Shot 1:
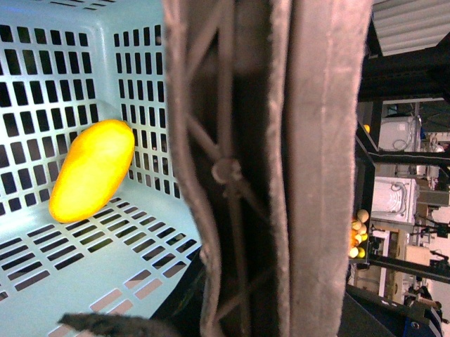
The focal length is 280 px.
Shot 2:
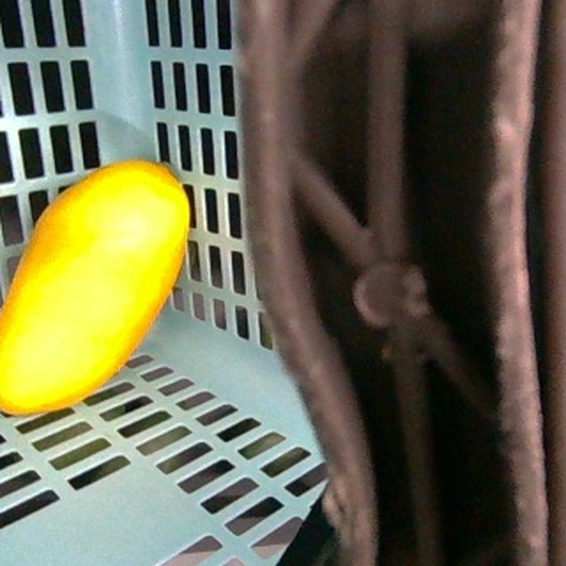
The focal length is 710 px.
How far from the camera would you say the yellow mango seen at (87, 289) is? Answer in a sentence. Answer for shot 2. From the lens, the yellow mango seen at (87, 289) is about 0.286 m away.
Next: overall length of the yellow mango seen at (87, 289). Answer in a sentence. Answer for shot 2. From one end to the other, the yellow mango seen at (87, 289) is roughly 0.115 m.
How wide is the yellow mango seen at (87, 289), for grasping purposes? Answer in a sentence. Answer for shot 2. The breadth of the yellow mango seen at (87, 289) is about 0.058 m.
